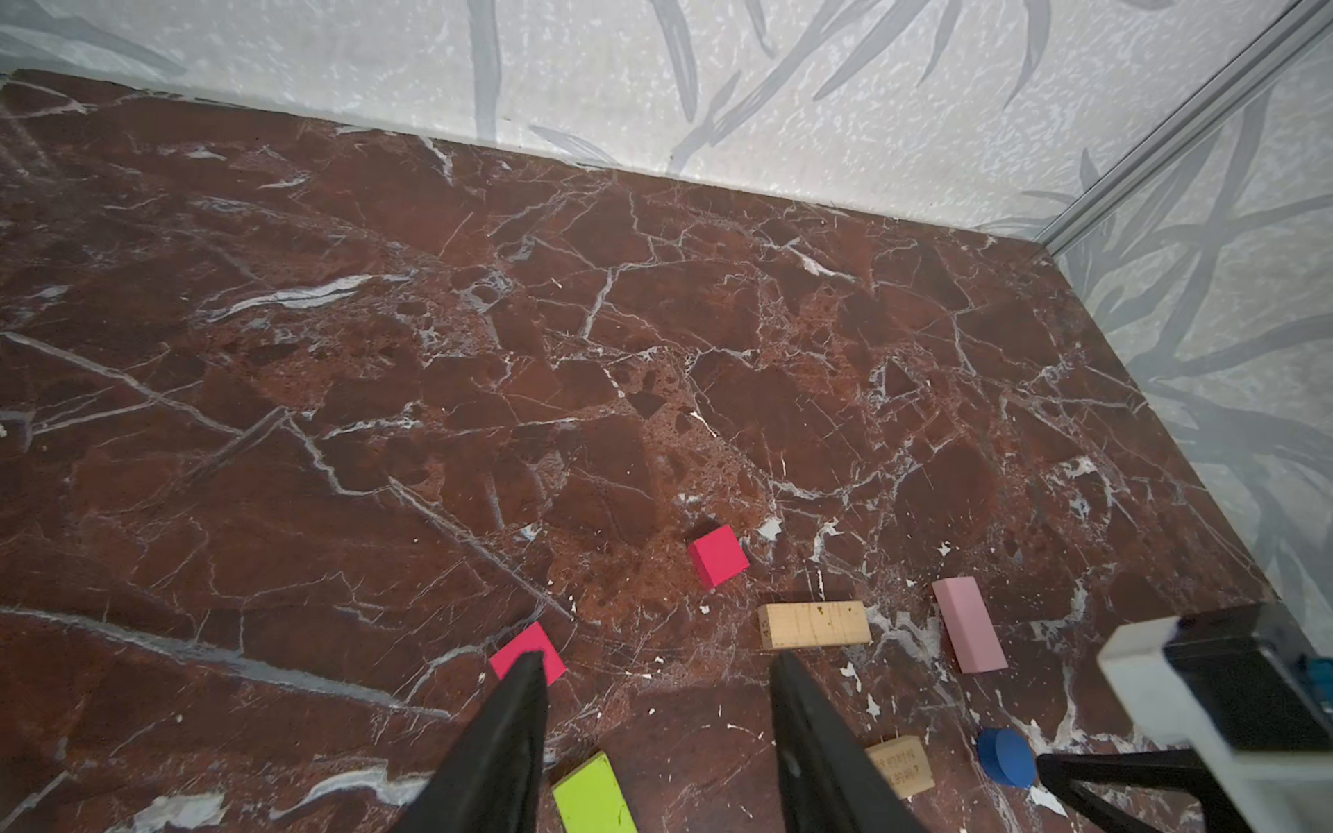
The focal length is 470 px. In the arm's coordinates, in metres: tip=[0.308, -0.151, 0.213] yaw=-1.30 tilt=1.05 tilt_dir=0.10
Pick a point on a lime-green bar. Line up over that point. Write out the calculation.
Lime-green bar: at (599, 788)
Spot straight below the gripper: (553, 715)
Offset right in the image ≈ 0.025 m
Offset up in the image ≈ -0.031 m
Image right, in the arm's axes = (cos(yaw), sin(yaw)) = (cos(-1.30), sin(-1.30)) = (0.267, -0.964)
Image up, in the arm's axes = (-sin(yaw), cos(yaw)) = (0.964, 0.267)
Move = offset right · image right + offset up · image up = 0.025 · (0.267, -0.964) + (-0.031) · (0.964, 0.267) = (-0.023, -0.032) m
Target = tip + move = (0.308, -0.151) + (-0.023, -0.032) = (0.285, -0.183) m
Distance to move = √((-0.023)² + (-0.032)²) = 0.039 m
Lined up to begin with (within 0.02 m)? 0.039 ≥ 0.02, so no
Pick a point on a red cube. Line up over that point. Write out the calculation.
Red cube: at (719, 557)
Spot straight below the gripper: (553, 715)
Offset right in the image ≈ 0.098 m
Offset up in the image ≈ 0.084 m
Image right, in the arm's axes = (cos(yaw), sin(yaw)) = (cos(-1.30), sin(-1.30)) = (0.267, -0.964)
Image up, in the arm's axes = (-sin(yaw), cos(yaw)) = (0.964, 0.267)
Move = offset right · image right + offset up · image up = 0.098 · (0.267, -0.964) + 0.084 · (0.964, 0.267) = (0.107, -0.072) m
Target = tip + move = (0.308, -0.151) + (0.107, -0.072) = (0.415, -0.223) m
Distance to move = √(0.107² + (-0.072)²) = 0.129 m
Lined up to begin with (within 0.02 m)? 0.129 ≥ 0.02, so no
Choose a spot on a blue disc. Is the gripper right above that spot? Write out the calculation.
Blue disc: at (1002, 747)
Spot straight below the gripper: (553, 715)
Offset right in the image ≈ 0.290 m
Offset up in the image ≈ -0.018 m
Image right, in the arm's axes = (cos(yaw), sin(yaw)) = (cos(-1.30), sin(-1.30)) = (0.267, -0.964)
Image up, in the arm's axes = (-sin(yaw), cos(yaw)) = (0.964, 0.267)
Move = offset right · image right + offset up · image up = 0.290 · (0.267, -0.964) + (-0.018) · (0.964, 0.267) = (0.060, -0.284) m
Target = tip + move = (0.308, -0.151) + (0.060, -0.284) = (0.368, -0.435) m
Distance to move = √(0.060² + (-0.284)²) = 0.290 m
Lined up (within 0.02 m)? 0.290 ≥ 0.02, so no
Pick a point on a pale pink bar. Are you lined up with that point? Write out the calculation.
Pale pink bar: at (974, 637)
Spot straight below the gripper: (553, 715)
Offset right in the image ≈ 0.293 m
Offset up in the image ≈ 0.044 m
Image right, in the arm's axes = (cos(yaw), sin(yaw)) = (cos(-1.30), sin(-1.30)) = (0.267, -0.964)
Image up, in the arm's axes = (-sin(yaw), cos(yaw)) = (0.964, 0.267)
Move = offset right · image right + offset up · image up = 0.293 · (0.267, -0.964) + 0.044 · (0.964, 0.267) = (0.121, -0.271) m
Target = tip + move = (0.308, -0.151) + (0.121, -0.271) = (0.429, -0.422) m
Distance to move = √(0.121² + (-0.271)²) = 0.297 m
Lined up (within 0.02 m)? 0.297 ≥ 0.02, so no
